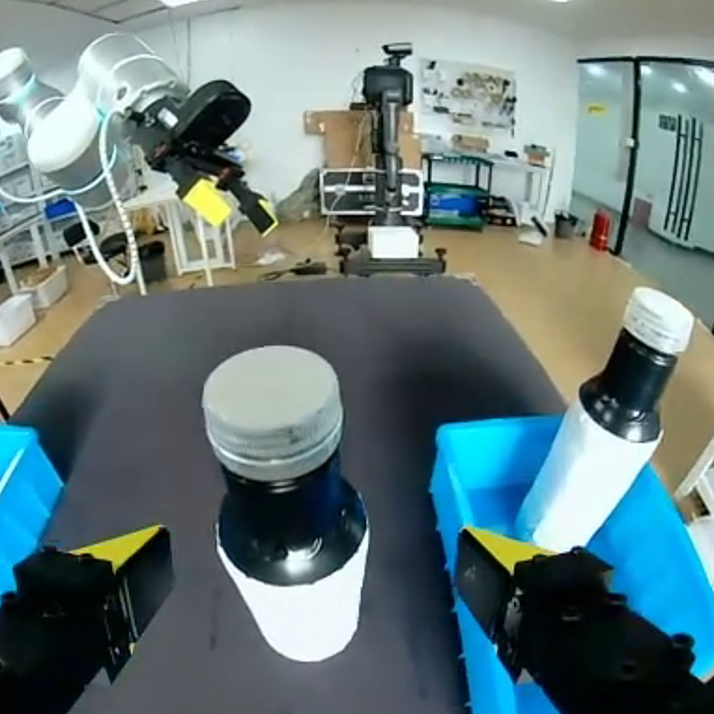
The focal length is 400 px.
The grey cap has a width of 1.5 in.
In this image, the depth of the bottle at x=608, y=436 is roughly 7.0 in.
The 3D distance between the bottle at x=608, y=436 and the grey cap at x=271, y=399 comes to 7.2 in.
